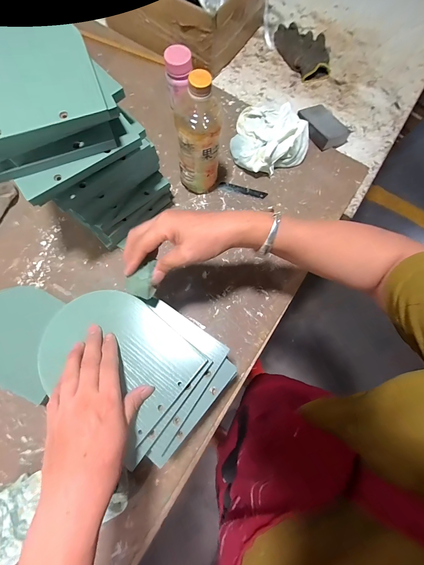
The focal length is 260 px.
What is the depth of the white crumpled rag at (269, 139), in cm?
51.9
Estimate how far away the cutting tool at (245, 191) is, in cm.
51.6
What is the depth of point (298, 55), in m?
0.615
